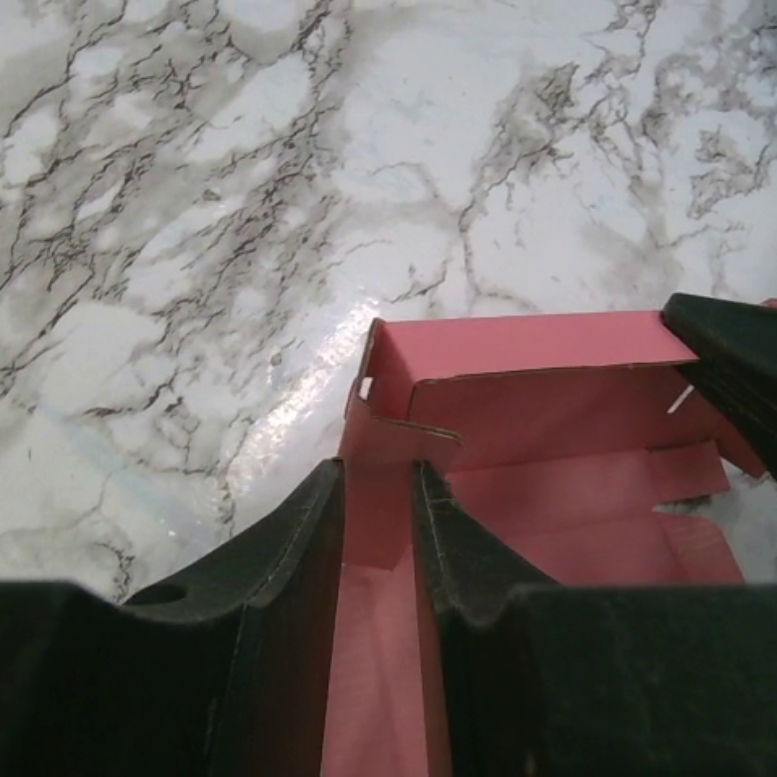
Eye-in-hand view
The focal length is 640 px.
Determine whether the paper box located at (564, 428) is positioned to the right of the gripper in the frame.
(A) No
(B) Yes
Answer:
(B) Yes
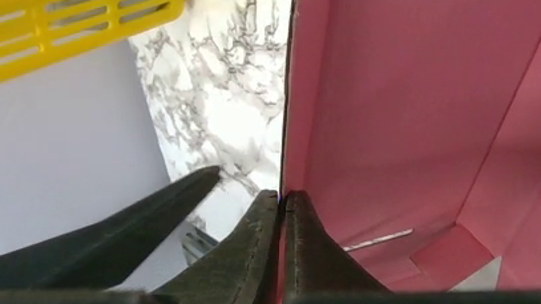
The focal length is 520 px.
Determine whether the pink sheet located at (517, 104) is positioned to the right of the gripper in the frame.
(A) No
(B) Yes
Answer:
(B) Yes
